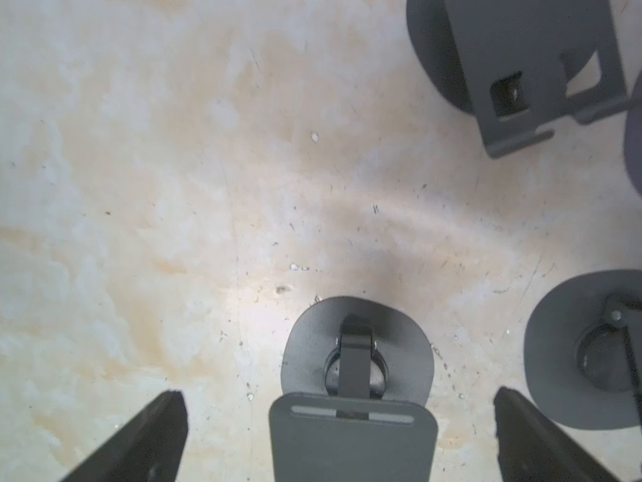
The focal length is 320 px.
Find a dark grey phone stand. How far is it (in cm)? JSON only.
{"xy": [352, 422], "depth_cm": 11.0}
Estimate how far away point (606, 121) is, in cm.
14.7
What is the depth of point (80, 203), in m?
0.178
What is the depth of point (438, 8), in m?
0.145
